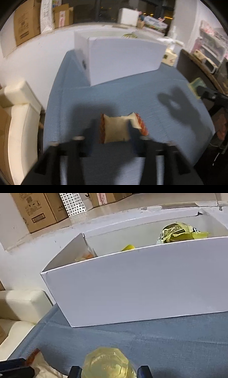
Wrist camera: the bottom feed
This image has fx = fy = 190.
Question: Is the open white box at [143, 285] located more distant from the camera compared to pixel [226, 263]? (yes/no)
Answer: Yes

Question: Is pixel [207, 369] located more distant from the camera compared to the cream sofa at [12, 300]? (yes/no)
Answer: No

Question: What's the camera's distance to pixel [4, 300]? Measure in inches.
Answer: 37.5 in

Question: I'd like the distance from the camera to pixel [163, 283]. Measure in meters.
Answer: 0.253 m

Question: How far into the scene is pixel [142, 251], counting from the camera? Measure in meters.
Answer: 0.234 m

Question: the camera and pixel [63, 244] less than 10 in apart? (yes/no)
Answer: No

